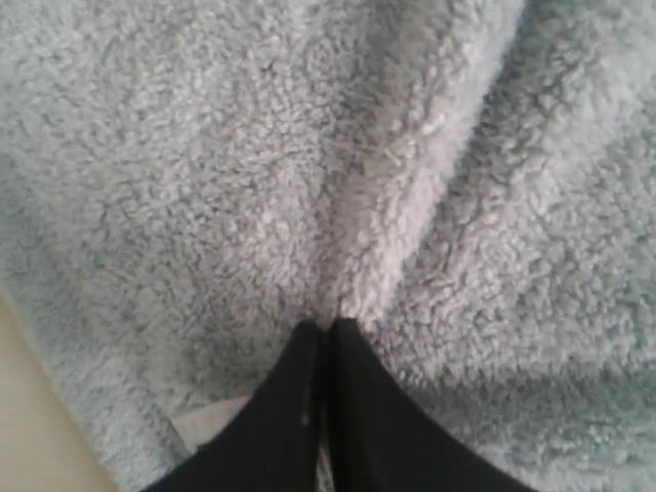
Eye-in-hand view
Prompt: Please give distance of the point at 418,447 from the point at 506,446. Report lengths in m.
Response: 0.048

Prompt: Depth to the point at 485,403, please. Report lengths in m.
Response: 0.109

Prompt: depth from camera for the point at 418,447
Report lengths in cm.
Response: 6.9

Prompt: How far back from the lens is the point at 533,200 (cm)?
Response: 9.7

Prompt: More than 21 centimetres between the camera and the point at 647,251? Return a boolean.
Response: False

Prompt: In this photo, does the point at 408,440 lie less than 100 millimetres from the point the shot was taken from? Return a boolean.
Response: True

